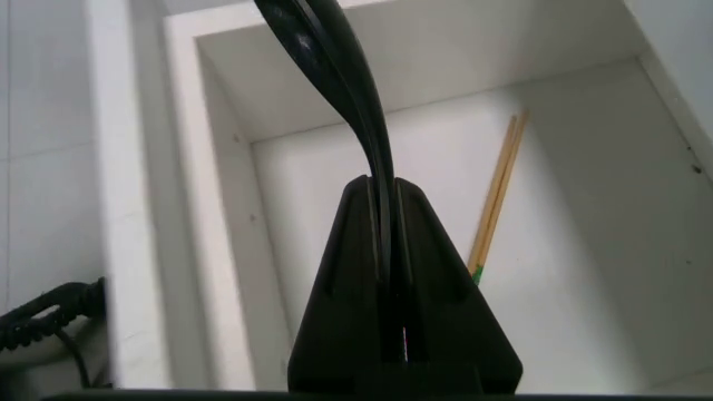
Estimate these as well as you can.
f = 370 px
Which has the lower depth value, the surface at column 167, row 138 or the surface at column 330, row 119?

The surface at column 167, row 138.

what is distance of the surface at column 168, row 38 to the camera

210 millimeters.

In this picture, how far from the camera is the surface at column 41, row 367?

413 millimeters.

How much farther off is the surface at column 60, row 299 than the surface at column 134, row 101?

301 millimeters.

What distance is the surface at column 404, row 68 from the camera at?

290 millimeters.

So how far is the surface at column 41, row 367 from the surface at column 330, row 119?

433 millimeters.

